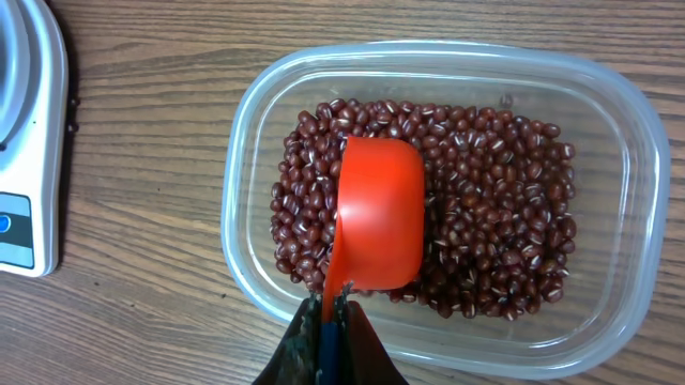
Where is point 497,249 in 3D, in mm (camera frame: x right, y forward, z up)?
(68, 149, -26)

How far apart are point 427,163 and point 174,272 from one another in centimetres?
18.8

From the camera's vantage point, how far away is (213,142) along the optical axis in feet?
0.76

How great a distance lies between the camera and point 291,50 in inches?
8.63

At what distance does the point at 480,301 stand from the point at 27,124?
311 millimetres

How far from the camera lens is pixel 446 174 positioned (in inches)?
6.11

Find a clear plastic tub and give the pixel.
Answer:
(630, 139)

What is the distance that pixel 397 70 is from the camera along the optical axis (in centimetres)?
13.5

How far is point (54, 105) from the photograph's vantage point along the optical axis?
0.805 feet

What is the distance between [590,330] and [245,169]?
14.2 cm

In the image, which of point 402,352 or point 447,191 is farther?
point 447,191

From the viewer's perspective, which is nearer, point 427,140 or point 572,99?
point 572,99

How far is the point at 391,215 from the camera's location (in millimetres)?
116

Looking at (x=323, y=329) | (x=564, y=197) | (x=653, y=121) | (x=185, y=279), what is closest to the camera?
(x=323, y=329)

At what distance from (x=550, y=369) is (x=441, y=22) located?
0.18 m

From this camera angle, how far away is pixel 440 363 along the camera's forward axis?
0.426ft

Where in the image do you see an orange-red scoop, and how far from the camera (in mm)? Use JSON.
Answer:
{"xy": [377, 214], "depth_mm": 116}

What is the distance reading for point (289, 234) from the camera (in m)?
0.16

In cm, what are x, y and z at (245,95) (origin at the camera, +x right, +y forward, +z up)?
(-3.9, 14.3, 3.9)
